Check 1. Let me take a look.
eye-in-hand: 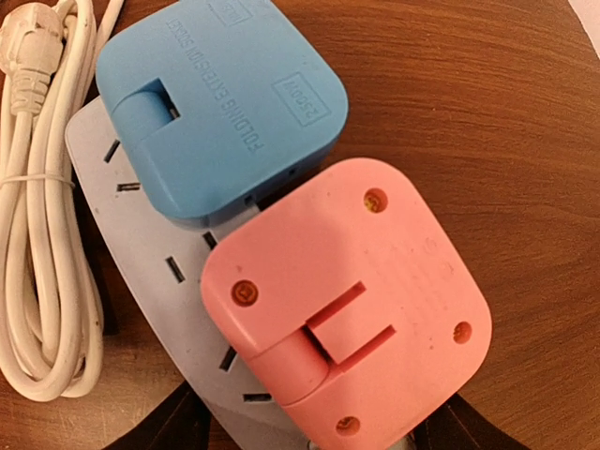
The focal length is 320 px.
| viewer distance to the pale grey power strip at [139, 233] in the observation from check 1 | 8.0 centimeters |
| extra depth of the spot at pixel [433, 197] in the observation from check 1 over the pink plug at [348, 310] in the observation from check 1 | 5.8 centimeters |
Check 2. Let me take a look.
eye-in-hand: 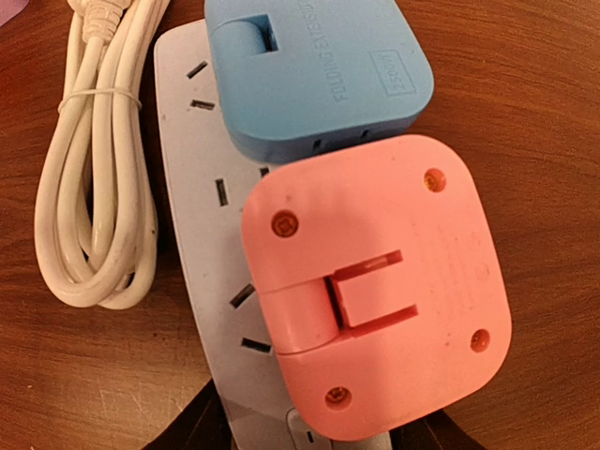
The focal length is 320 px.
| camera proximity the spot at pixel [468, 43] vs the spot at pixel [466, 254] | The spot at pixel [466, 254] |
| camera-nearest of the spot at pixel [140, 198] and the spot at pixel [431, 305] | The spot at pixel [431, 305] |
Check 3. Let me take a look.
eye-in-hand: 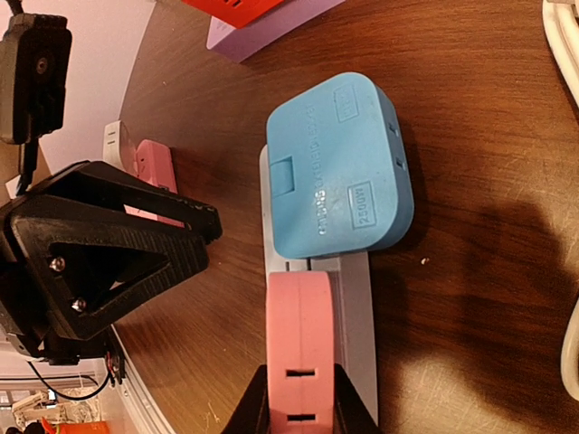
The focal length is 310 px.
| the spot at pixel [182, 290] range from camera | 26.7 centimeters |
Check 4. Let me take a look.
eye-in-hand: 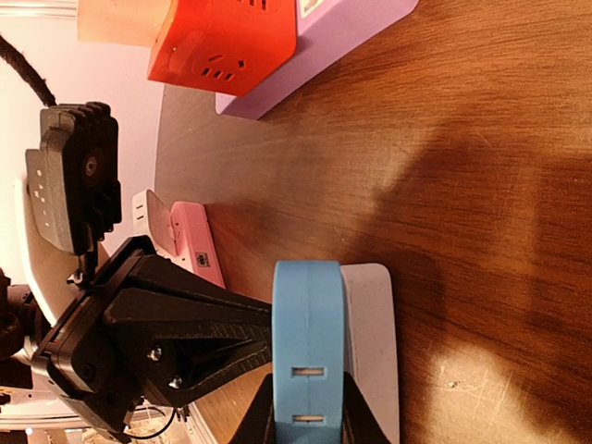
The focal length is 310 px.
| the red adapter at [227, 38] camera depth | 11.6 centimeters |
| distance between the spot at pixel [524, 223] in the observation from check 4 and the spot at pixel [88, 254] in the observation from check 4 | 16.9 centimeters |
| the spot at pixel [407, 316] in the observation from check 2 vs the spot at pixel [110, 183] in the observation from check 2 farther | The spot at pixel [110, 183] in the observation from check 2 |
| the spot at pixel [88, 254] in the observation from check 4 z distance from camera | 11.6 centimeters |
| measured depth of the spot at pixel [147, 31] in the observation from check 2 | 10.4 centimeters |
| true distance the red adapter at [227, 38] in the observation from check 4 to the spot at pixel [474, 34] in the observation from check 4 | 10.0 centimeters |
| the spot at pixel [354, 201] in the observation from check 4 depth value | 14.8 centimeters |
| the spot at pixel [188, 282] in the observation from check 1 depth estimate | 8.0 centimeters |
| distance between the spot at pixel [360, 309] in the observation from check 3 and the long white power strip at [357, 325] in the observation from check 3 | 0.7 centimeters |
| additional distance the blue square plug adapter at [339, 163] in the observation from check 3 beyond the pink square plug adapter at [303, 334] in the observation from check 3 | 3.1 centimeters |
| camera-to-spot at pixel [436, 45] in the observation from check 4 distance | 10.6 centimeters |
